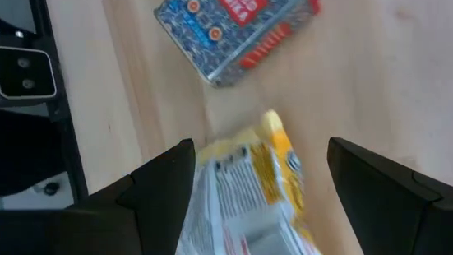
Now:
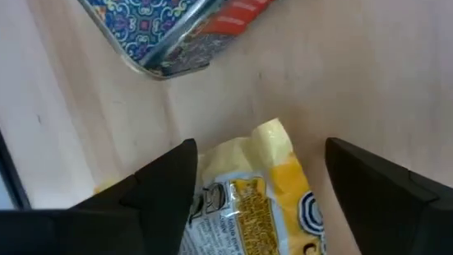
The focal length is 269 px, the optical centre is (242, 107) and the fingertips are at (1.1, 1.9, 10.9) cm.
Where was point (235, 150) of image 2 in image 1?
[250, 131]
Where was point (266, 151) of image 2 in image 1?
[268, 128]
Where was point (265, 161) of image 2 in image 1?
[268, 133]
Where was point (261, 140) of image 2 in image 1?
[266, 122]
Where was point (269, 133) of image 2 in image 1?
[270, 118]
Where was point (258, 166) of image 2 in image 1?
[263, 138]
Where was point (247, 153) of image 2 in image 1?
[256, 132]
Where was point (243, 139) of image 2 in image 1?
[254, 125]
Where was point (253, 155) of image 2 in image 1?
[260, 132]
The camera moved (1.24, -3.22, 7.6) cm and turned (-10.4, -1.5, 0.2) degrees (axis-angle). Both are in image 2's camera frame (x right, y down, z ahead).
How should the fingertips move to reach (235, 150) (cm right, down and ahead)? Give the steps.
Same point in image 1: (250, 131)
Lens distortion: small
Without the rotation = (250, 131) rotated by (10.4, 1.5, -0.2) degrees = (257, 82)
Parallax in y = 82 - 150 = -68 px
Pixels from centre = 82 - 107 = -25 px
Depth = (focal length * move down - pixels from centre * move ahead) / parallax = (269 * (-3.22) - (-25) * 7.6) / (-68) = (-866.18 - (-190)) / (-68) = -676.18 / (-68) = 9.9 cm
Right of the camera = (x - centre x) * depth / focal length = (235 - 242) * 9.9 / 269 = -0.3 cm
Down from the camera = (y - centre y) * depth / focal length = (150 - 107) * 9.9 / 269 = 1.6 cm
From the fingertips = (right, down, depth) - fingertips = (-0.3, 1.6, 9.9) - (1.1, 1.9, 10.9) = (-1.4, -0.3, -1.0) cm
Between the fingers? yes
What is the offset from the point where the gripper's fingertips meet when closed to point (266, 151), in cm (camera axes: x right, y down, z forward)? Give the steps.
Same point in image 1: (268, 128)
Lens distortion: small
Without the rotation = (268, 128) rotated by (10.4, 1.5, -0.2) degrees = (275, 79)
Parallax in y = 79 - 151 = -72 px
Pixels from centre = 79 - 107 = -28 px
Depth = (focal length * move down - pixels from centre * move ahead) / parallax = (269 * (-3.22) - (-28) * 7.6) / (-72) = (-866.18 - (-212.8)) / (-72) = -653.38 / (-72) = 9.1 cm
Right of the camera = (x - centre x) * depth / focal length = (266 - 242) * 9.1 / 269 = 0.8 cm
Down from the camera = (y - centre y) * depth / focal length = (151 - 107) * 9.1 / 269 = 1.5 cm
From the fingertips = (right, down, depth) - fingertips = (0.8, 1.5, 9.1) - (1.1, 1.9, 10.9) = (-0.3, -0.4, -1.8) cm
Between the fingers? yes
